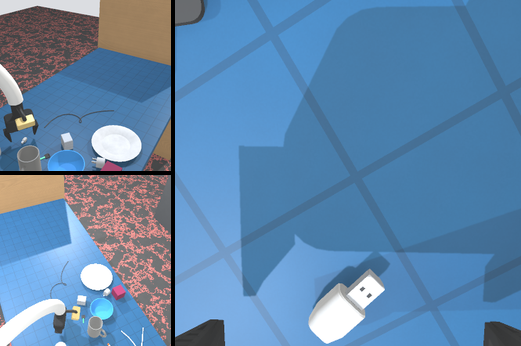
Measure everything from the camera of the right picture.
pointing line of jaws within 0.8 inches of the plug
Yes.
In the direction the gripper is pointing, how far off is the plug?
~0.3 inches.
